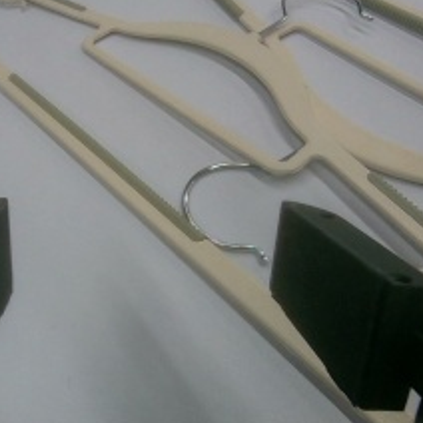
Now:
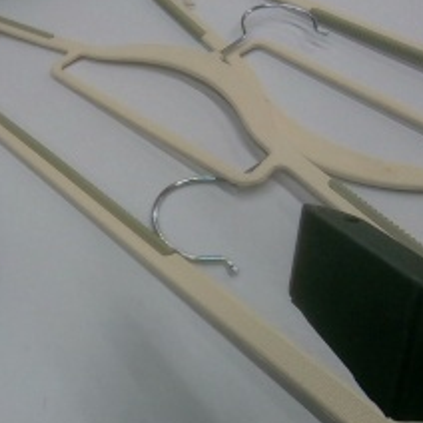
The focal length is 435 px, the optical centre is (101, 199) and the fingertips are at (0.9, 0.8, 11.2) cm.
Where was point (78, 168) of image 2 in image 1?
[109, 148]
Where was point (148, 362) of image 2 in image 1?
[173, 346]
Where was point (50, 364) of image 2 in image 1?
[73, 343]
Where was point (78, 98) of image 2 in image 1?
[110, 75]
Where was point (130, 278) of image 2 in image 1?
[159, 262]
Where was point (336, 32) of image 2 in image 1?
[381, 18]
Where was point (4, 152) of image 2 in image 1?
[33, 128]
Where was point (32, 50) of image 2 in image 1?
[63, 23]
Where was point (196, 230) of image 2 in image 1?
[227, 217]
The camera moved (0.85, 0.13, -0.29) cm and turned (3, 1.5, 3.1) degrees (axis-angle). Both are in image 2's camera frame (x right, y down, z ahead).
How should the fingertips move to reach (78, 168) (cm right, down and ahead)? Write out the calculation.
In image 1: (109, 148)
Lens distortion: small
Corrected for the turn = (109, 148) rotated by (-3, -1.5, -3.1) degrees = (95, 171)
Parallax in x = 95 - 78 = 17 px
Pixels from centre = 95 - 101 = -6 px
Depth = (focal length · move right - pixels from centre · move ahead) / parallax = (435 · 0.85 - (-6) · (-0.29)) / 17 = (369.75 - 1.74) / 17 = 368.01 / 17 = 21.6 cm
Right of the camera = (x - centre x) · depth / focal length = (78 - 101) · 21.6 / 435 = -1.1 cm
Down from the camera = (y - centre y) · depth / focal length = (168 - 199) · 21.6 / 435 = -1.5 cm
Offset = (right, down, depth) - fingertips = (-1.1, -1.5, 21.6) - (0.9, 0.8, 11.2) = (-2.0, -2.3, 10.4) cm
Between the fingers? no
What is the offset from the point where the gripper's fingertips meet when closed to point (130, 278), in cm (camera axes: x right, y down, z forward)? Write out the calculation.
In image 1: (159, 262)
Lens distortion: small
Corrected for the turn = (159, 262) rotated by (-3, -1.5, -3.1) degrees = (152, 282)
Parallax in x = 152 - 130 = 22 px
Pixels from centre = 152 - 101 = 51 px
Depth = (focal length · move right - pixels from centre · move ahead) / parallax = (435 · 0.85 - 51 · (-0.29)) / 22 = (369.75 - (-14.79)) / 22 = 384.54 / 22 = 17.5 cm
Right of the camera = (x - centre x) · depth / focal length = (130 - 101) · 17.5 / 435 = 1.2 cm
Down from the camera = (y - centre y) · depth / focal length = (278 - 199) · 17.5 / 435 = 3.2 cm
Offset = (right, down, depth) - fingertips = (1.2, 3.2, 17.5) - (0.9, 0.8, 11.2) = (0.3, 2.4, 6.3) cm
Between the fingers? no
